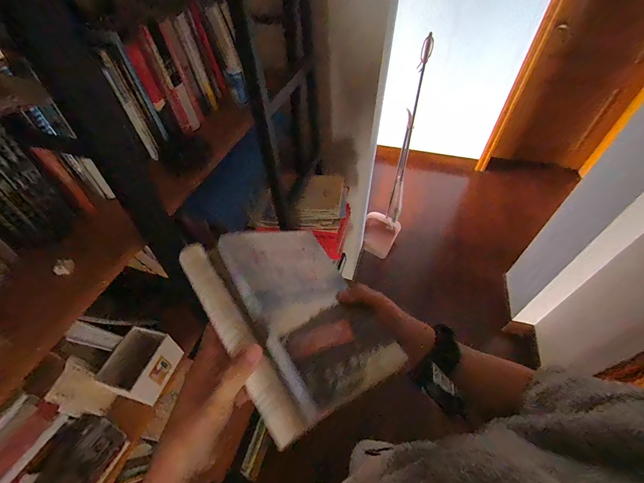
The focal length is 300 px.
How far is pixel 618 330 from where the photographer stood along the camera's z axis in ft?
4.37

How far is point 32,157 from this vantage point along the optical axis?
0.45 m

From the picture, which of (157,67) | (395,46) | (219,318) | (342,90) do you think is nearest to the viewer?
(219,318)

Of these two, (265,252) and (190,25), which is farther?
(190,25)

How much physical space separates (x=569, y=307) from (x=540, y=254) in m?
0.44

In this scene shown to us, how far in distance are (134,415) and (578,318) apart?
1.78 meters

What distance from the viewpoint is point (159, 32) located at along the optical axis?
59.6 cm

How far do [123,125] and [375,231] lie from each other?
1577 millimetres

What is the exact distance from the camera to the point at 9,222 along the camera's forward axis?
1.459 feet

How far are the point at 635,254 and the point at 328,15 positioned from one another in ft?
4.32

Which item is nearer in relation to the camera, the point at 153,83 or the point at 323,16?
the point at 153,83

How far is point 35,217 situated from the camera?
1.496 ft

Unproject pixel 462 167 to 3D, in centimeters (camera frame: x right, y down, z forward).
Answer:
(113.3, -59.7, 240.4)

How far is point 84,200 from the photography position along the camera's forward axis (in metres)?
0.51

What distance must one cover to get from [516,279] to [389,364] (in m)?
1.97

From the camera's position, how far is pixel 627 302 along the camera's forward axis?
1228 mm

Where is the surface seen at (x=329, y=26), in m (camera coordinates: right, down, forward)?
(0.023, -0.622, 0.863)

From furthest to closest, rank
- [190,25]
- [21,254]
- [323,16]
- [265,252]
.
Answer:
[323,16]
[190,25]
[21,254]
[265,252]

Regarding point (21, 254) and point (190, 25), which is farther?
point (190, 25)

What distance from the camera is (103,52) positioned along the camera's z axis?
50.9 cm

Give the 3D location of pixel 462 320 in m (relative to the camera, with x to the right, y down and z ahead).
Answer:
(0.861, 0.485, 1.827)

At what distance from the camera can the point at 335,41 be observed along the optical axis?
0.89 metres
